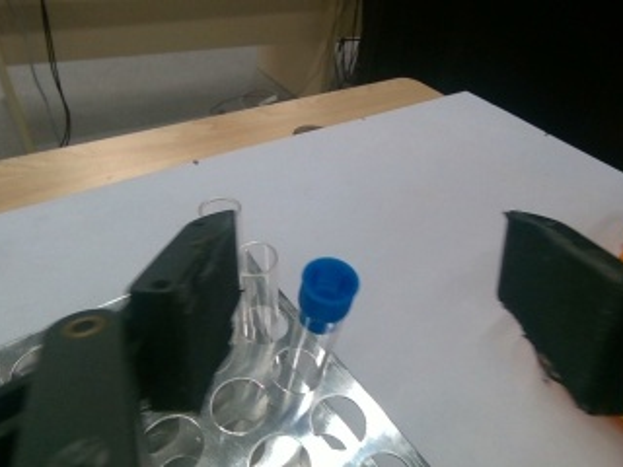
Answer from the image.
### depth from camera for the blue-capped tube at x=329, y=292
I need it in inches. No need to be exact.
About 5 inches

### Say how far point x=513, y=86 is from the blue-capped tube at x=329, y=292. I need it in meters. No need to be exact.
About 1.24 meters

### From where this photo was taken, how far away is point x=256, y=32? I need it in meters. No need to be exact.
About 1.58 meters

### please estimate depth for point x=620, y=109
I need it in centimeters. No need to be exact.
About 93 centimeters

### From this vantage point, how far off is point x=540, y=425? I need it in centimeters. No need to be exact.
About 22 centimeters

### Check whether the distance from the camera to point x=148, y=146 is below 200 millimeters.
No

